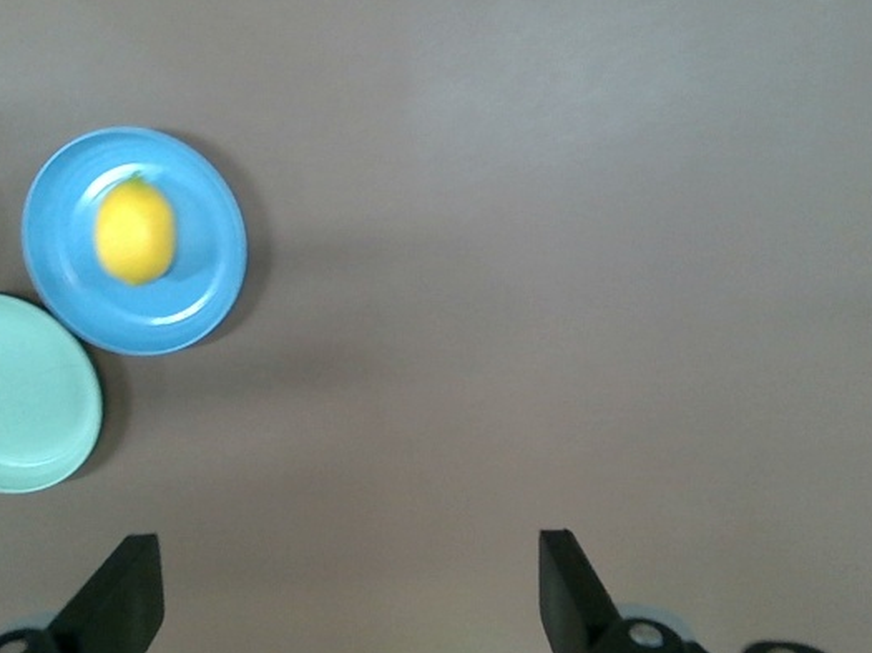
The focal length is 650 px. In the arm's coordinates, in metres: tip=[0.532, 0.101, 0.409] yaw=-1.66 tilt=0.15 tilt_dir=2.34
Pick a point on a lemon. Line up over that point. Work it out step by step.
Lemon: pixel (133, 220)
Where the gripper would land: (422, 268)
Gap right in the picture ~ -0.225 m
Gap up in the picture ~ 0.050 m
Picture right, in the arm's axes = (cos(yaw), sin(yaw)) = (cos(-1.66), sin(-1.66)) = (-0.089, -0.996)
Picture up, in the arm's axes = (-sin(yaw), cos(yaw)) = (0.996, -0.089)
Move = gap right * picture right + gap up * picture up = -0.225 * (-0.089, -0.996) + 0.050 * (0.996, -0.089) = (0.070, 0.220) m
Target = tip + move = (0.532, 0.101) + (0.070, 0.220) = (0.602, 0.321) m
Length of the move = sqrt(0.070**2 + 0.220**2) = 0.231 m
Lined up already (within 0.02 m)? 0.231 >= 0.02, so no
